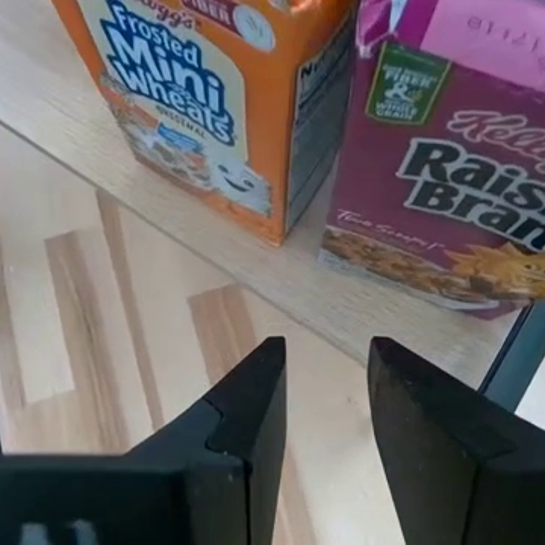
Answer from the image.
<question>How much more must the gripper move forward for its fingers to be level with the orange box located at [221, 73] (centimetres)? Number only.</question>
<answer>2</answer>
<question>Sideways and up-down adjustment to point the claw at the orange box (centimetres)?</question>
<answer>2 to the left / 6 up</answer>
